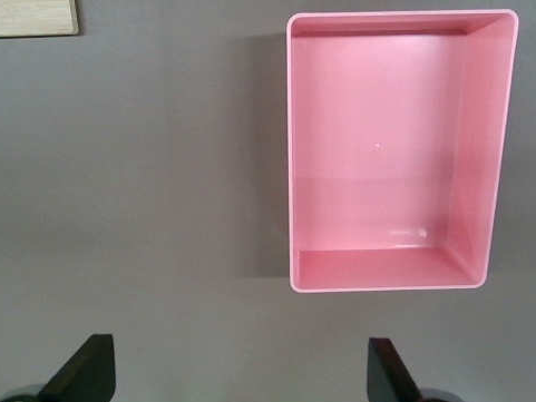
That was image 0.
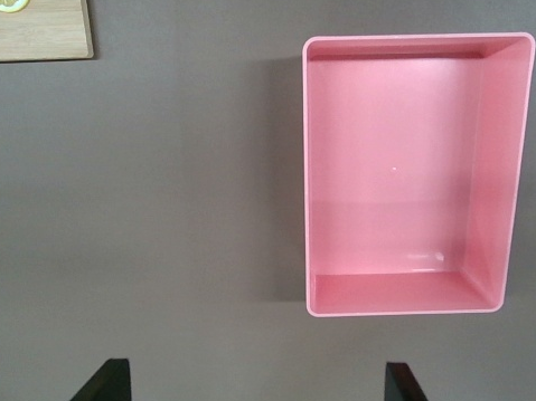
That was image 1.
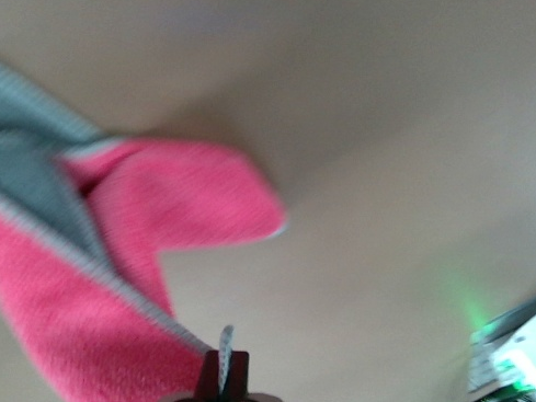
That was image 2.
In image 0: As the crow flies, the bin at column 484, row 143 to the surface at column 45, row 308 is 65.7 centimeters.
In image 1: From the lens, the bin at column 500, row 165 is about 49.9 centimeters away.
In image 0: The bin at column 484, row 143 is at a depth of 50.5 centimeters.
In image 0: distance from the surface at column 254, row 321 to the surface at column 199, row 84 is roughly 35.7 centimeters
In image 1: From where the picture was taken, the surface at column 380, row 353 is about 64.5 centimeters away.
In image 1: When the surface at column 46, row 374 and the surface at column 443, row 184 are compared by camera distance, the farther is the surface at column 46, row 374.
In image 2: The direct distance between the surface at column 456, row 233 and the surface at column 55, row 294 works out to 29.9 centimeters.
